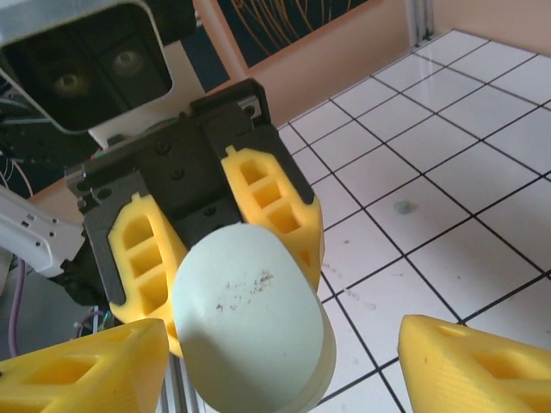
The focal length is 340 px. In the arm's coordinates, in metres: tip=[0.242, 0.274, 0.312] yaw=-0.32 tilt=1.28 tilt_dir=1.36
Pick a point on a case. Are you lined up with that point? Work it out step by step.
Case: at (245, 318)
Going straight down, the gripper lands at: (282, 335)
Offset right in the picture ≈ -0.007 m
Offset up in the picture ≈ 0.001 m
Picture right, in the arm's axes = (cos(yaw), sin(yaw)) = (cos(-0.32), sin(-0.32)) = (0.949, -0.315)
Picture up, in the arm's axes = (-sin(yaw), cos(yaw)) = (0.315, 0.949)
Move = offset right · picture right + offset up · picture up = -0.007 · (0.949, -0.315) + 0.001 · (0.315, 0.949) = (-0.006, 0.003) m
Target = tip + move = (0.242, 0.274) + (-0.006, 0.003) = (0.236, 0.277) m
Distance to move = √((-0.006)² + 0.003²) = 0.007 m
Lined up (within 0.02 m)? 0.007 < 0.02, so yes
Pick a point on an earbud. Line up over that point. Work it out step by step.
Earbud: at (402, 206)
Going straight down, the gripper lands at: (282, 335)
Offset right in the picture ≈ 0.081 m
Offset up in the picture ≈ 0.298 m
Picture right, in the arm's axes = (cos(yaw), sin(yaw)) = (cos(-0.32), sin(-0.32)) = (0.949, -0.315)
Picture up, in the arm's axes = (-sin(yaw), cos(yaw)) = (0.315, 0.949)
Move = offset right · picture right + offset up · picture up = 0.081 · (0.949, -0.315) + 0.298 · (0.315, 0.949) = (0.171, 0.257) m
Target = tip + move = (0.242, 0.274) + (0.171, 0.257) = (0.413, 0.531) m
Distance to move = √(0.171² + 0.257²) = 0.309 m
Lined up before moving (within 0.02 m)? 0.309 ≥ 0.02, so no
